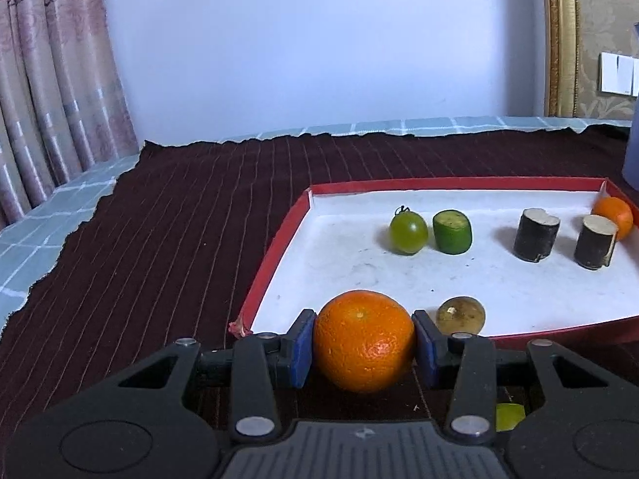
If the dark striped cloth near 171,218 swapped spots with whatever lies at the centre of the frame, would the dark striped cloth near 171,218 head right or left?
right
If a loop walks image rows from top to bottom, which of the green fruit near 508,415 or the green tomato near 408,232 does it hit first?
the green tomato
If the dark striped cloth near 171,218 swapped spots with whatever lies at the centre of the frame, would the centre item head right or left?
left
